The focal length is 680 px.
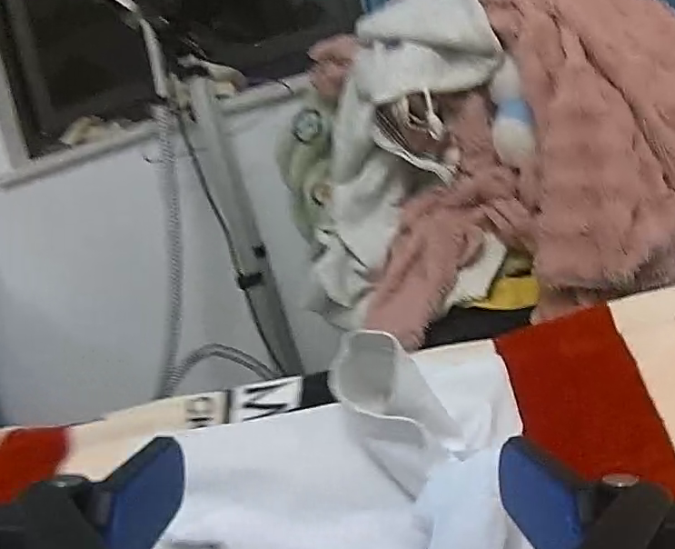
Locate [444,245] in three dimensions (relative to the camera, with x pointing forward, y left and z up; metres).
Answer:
(1.057, -0.169, 0.046)

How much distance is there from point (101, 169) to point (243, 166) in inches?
16.13

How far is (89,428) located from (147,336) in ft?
4.186

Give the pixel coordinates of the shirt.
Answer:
[332,525]

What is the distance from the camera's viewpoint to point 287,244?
1.505 m

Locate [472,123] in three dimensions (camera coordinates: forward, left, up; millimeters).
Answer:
(1042, -215, 241)

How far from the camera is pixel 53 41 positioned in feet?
5.300

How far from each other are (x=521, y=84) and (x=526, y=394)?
0.675m

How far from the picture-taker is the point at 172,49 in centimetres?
125.8

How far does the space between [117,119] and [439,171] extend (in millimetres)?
977

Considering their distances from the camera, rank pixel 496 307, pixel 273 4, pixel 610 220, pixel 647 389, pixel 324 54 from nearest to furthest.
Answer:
1. pixel 647 389
2. pixel 610 220
3. pixel 496 307
4. pixel 324 54
5. pixel 273 4

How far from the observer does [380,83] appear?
105.6cm

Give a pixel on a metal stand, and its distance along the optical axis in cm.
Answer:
(226, 179), 128.9 cm

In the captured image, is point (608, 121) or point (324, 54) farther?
point (324, 54)

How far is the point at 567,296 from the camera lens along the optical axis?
934 millimetres

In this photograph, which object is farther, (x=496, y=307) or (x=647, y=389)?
(x=496, y=307)

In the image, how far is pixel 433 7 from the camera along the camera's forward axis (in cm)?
106.0

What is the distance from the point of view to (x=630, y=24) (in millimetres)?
952

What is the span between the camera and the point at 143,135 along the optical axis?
5.182ft
